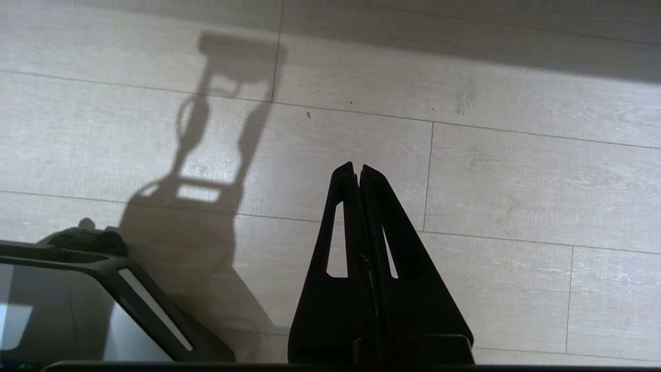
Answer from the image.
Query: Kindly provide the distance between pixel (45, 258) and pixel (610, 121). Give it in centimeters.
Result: approx. 88.9 cm
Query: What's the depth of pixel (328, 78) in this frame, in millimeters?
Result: approx. 595 mm
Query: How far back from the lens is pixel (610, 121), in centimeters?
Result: approx. 62.4 cm
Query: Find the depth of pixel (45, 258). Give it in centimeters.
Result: approx. 32.9 cm
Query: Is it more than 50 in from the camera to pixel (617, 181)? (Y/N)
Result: N
